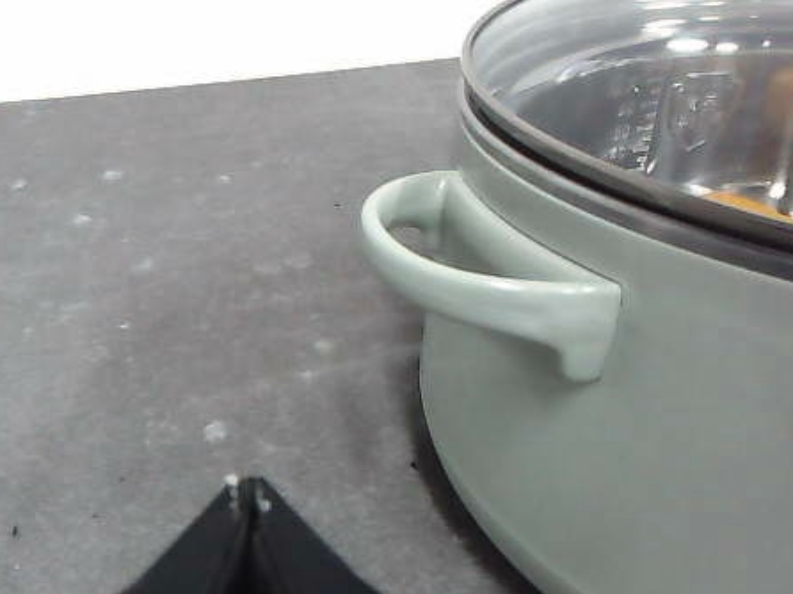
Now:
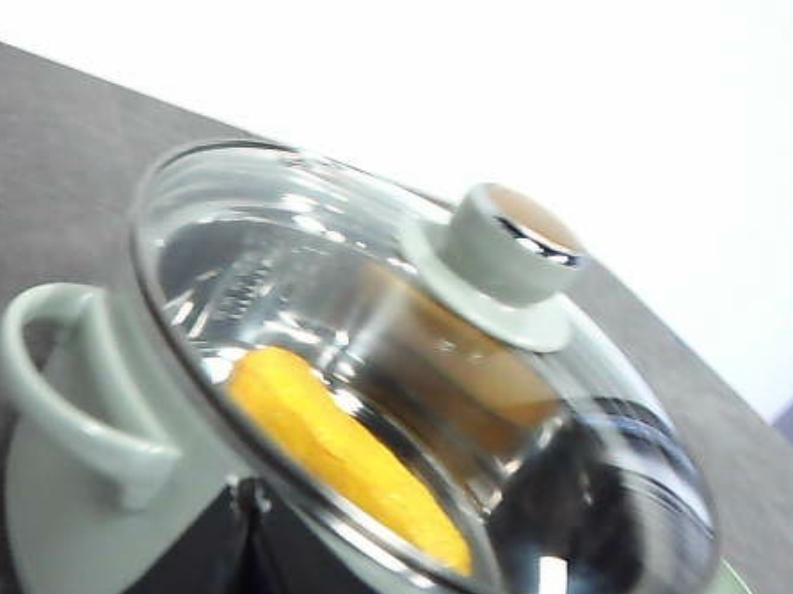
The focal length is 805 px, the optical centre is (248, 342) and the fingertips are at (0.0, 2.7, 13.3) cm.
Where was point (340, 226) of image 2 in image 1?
[730, 33]
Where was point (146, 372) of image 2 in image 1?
[541, 217]
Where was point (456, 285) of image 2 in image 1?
out of view
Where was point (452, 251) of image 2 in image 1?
out of view
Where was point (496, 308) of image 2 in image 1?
out of view
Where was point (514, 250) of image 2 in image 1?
out of view
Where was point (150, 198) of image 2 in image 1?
[479, 71]
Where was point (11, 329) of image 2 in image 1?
[371, 217]
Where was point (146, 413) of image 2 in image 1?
[558, 259]
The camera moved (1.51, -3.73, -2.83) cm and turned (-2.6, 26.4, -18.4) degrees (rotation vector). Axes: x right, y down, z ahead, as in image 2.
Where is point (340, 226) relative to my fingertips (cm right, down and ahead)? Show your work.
Same point in image 1: (730, 33)
Lens distortion: small
Corrected for the turn = (730, 33) rotated by (2.6, -26.4, 18.4) degrees = (384, 134)
Shift in y = 134 − 226 = -92 px
Pixels from centre = 134 − 342 = -208 px
Depth = (focal length × move down − pixels from centre × move ahead) ÷ shift = (805 × (-3.73) − (-208) × (-2.83)) ÷ (-92) = (-3002.65 − 588.64) ÷ (-92) = -3591.29 ÷ (-92) = 39.0 cm
Right of the camera = (x − centre x) × depth ÷ focal length = (340 − 248) × 39.0 ÷ 805 = 4.5 cm
Down from the camera = (y − centre y) × depth ÷ focal length = (226 − 342) × 39.0 ÷ 805 = -5.6 cm
Offset = (right, down, depth) − fingertips = (4.5, -5.6, 39.0) − (0.0, 2.7, 13.3) = (4.5, -8.3, 25.7) cm
Between the fingers? no
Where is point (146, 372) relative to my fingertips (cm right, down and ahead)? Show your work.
Same point in image 1: (541, 217)
Lens distortion: small
Corrected for the turn = (541, 217) rotated by (2.6, -26.4, 18.4) degrees = (193, 224)
Shift in y = 224 − 372 = -148 px
Pixels from centre = 224 − 342 = -118 px
Depth = (focal length × move down − pixels from centre × move ahead) ÷ shift = (805 × (-3.73) − (-118) × (-2.83)) ÷ (-148) = (-3002.65 − 333.94) ÷ (-148) = -3336.59 ÷ (-148) = 22.5 cm
Right of the camera = (x − centre x) × depth ÷ focal length = (146 − 248) × 22.5 ÷ 805 = -2.9 cm
Down from the camera = (y − centre y) × depth ÷ focal length = (372 − 342) × 22.5 ÷ 805 = 0.8 cm
Offset = (right, down, depth) − fingertips = (-2.9, 0.8, 22.5) − (0.0, 2.7, 13.3) = (-2.9, -1.9, 9.2) cm
Between the fingers? no
